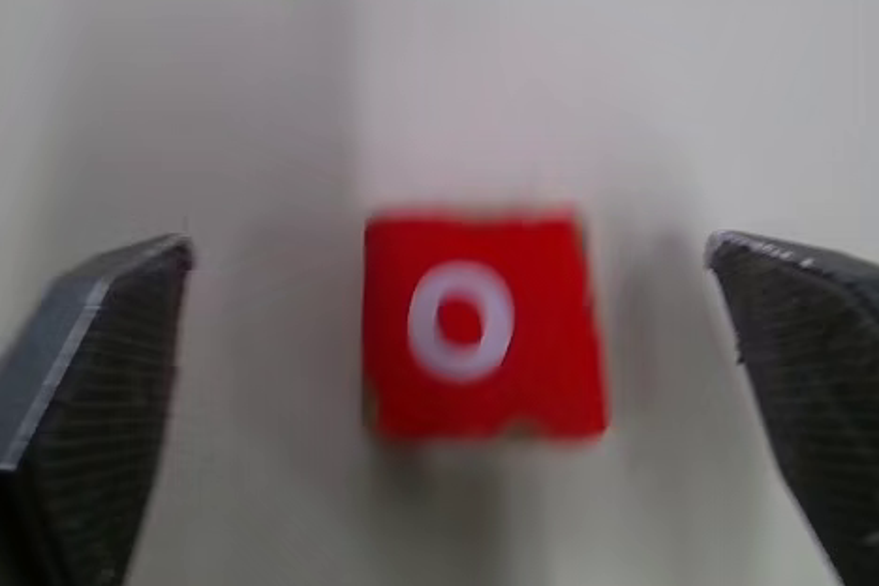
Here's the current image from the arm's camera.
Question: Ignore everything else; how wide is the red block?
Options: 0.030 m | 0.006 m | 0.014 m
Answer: 0.030 m

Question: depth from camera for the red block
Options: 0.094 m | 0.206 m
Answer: 0.094 m

